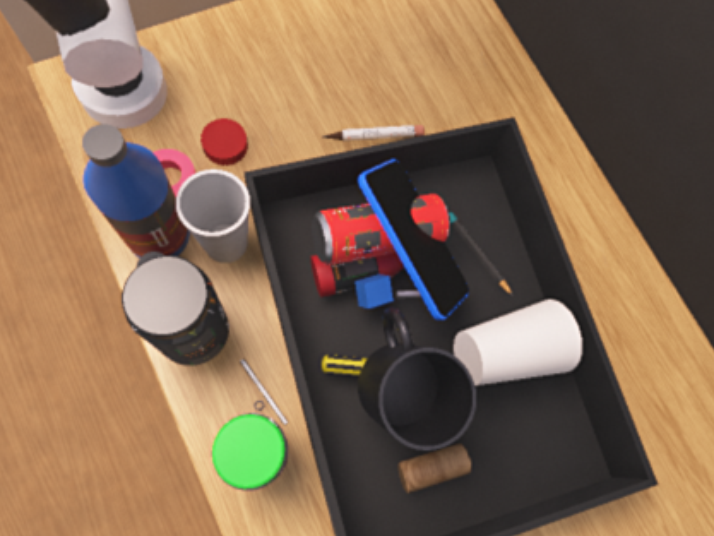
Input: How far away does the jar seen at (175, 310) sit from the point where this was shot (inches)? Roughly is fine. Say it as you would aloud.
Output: nineteen inches
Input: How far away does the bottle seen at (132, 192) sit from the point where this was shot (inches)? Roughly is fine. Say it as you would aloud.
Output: twenty inches
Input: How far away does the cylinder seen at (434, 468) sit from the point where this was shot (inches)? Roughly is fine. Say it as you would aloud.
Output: twenty-three inches
